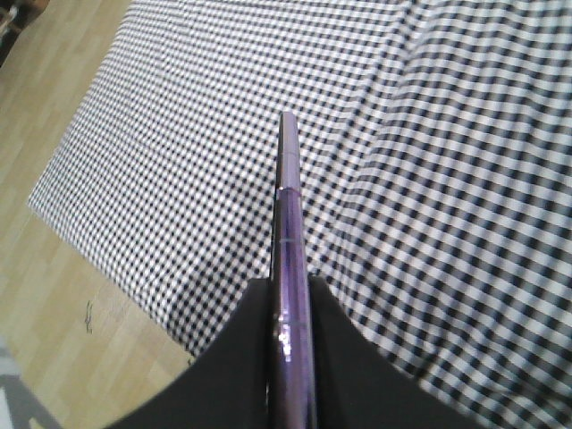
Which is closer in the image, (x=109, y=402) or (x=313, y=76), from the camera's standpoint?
(x=313, y=76)

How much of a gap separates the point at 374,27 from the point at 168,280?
58.5 cm

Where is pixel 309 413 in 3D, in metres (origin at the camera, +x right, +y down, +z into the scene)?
(0.005, 0.049, 0.101)

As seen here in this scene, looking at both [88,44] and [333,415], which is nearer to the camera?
[333,415]

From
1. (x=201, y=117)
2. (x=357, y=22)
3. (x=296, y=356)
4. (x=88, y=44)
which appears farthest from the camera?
(x=88, y=44)

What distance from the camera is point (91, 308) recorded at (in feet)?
5.655

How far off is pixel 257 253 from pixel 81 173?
640mm

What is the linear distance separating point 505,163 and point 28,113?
2887 millimetres

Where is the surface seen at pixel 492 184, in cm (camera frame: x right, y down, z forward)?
(21.7, -1.6, 47.0)

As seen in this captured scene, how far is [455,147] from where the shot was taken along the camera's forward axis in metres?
0.508

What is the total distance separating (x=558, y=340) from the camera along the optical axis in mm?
399

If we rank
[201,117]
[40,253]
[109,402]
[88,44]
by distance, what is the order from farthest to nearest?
[88,44] → [40,253] → [109,402] → [201,117]

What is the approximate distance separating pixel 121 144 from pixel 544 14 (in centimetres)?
90.0

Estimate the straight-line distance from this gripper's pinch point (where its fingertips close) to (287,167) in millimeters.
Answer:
63

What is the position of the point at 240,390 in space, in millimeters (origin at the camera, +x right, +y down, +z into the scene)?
(-7, 29, 67)

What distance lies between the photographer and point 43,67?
2.786 meters

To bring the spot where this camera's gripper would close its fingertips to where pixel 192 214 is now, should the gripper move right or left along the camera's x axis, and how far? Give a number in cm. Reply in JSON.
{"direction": "left", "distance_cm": 18.3}

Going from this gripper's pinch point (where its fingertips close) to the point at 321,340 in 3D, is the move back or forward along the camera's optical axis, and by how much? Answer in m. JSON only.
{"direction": "back", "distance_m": 0.027}

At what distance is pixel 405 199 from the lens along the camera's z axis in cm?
52.5

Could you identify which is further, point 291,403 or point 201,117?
point 201,117

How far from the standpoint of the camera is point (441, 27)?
582mm

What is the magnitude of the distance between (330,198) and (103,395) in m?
1.291

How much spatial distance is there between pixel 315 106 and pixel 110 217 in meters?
0.551

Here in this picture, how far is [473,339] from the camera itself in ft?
1.503

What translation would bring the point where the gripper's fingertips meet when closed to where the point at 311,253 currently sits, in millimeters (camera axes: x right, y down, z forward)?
(38, 53, 558)

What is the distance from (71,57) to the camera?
2597 mm

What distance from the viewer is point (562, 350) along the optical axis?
15.60 inches
